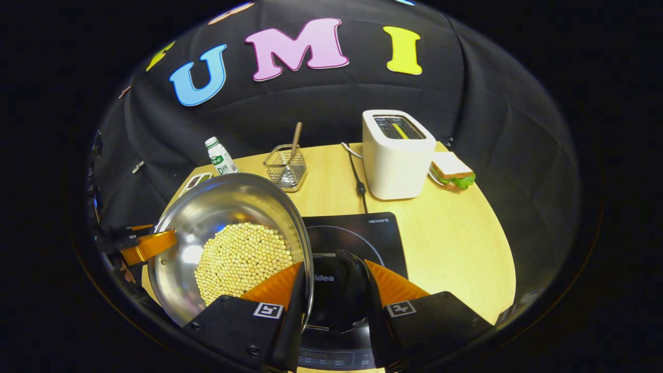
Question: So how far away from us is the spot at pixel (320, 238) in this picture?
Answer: In camera coordinates, the spot at pixel (320, 238) has a depth of 27.1cm.

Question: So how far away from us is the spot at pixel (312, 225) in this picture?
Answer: In camera coordinates, the spot at pixel (312, 225) has a depth of 29.3cm.

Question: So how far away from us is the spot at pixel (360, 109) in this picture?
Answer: In camera coordinates, the spot at pixel (360, 109) has a depth of 62.7cm.

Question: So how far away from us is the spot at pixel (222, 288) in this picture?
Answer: In camera coordinates, the spot at pixel (222, 288) has a depth of 14.7cm.

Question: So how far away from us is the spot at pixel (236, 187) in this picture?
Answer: In camera coordinates, the spot at pixel (236, 187) has a depth of 19.7cm.

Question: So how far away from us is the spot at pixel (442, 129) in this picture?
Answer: In camera coordinates, the spot at pixel (442, 129) has a depth of 70.9cm.

